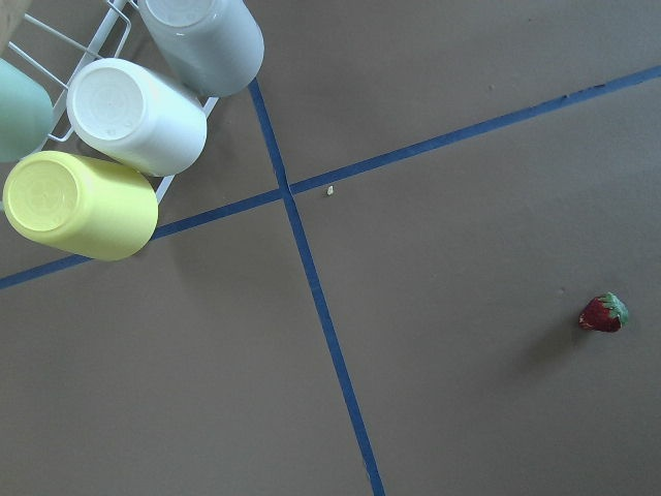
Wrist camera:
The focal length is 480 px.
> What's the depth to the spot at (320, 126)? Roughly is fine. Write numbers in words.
Four hundred thirty-eight millimetres
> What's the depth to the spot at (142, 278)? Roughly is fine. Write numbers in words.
Four hundred forty millimetres
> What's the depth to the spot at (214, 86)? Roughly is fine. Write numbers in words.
Three hundred fifty-seven millimetres
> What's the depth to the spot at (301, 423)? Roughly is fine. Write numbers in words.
Four hundred twenty-six millimetres
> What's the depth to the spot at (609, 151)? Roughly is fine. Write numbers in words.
Four hundred twenty-two millimetres
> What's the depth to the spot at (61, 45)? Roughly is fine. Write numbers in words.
Four hundred fifty-one millimetres
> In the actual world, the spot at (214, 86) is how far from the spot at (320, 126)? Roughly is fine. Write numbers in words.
One hundred thirteen millimetres
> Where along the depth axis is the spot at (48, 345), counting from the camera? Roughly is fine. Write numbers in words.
Four hundred forty-two millimetres
